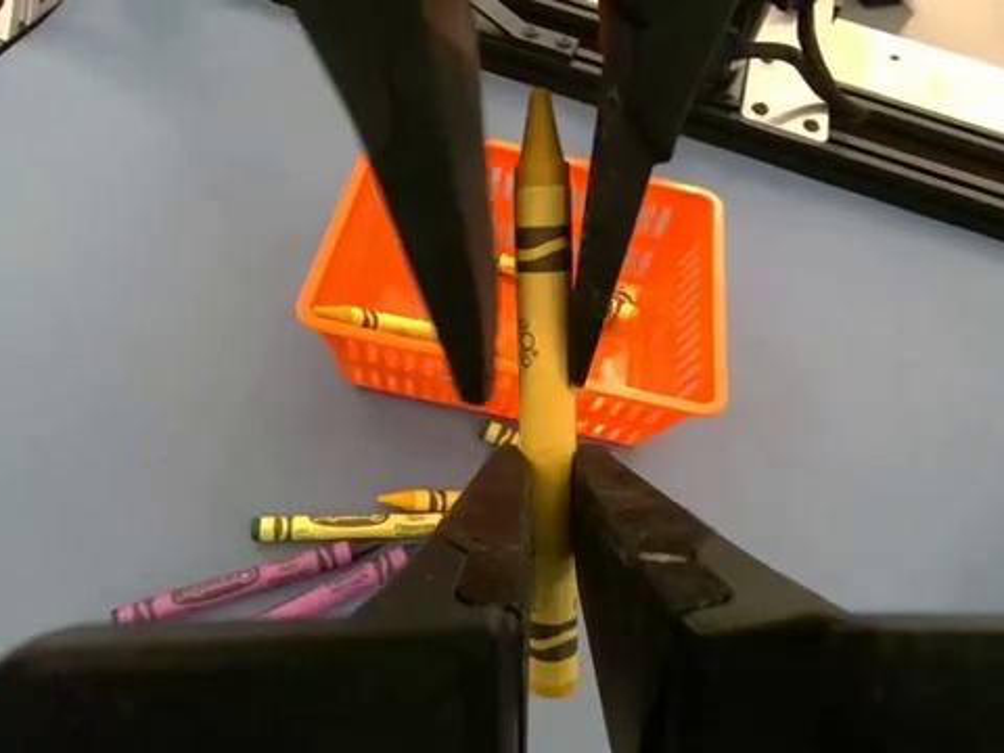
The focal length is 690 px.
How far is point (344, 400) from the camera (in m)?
0.28
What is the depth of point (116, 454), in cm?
25.7
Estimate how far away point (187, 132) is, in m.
0.35
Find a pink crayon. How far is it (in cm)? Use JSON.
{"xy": [264, 576], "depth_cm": 23.5}
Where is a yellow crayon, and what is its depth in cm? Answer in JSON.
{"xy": [549, 421], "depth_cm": 10.1}
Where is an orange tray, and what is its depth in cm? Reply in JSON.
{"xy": [641, 367], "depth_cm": 29.9}
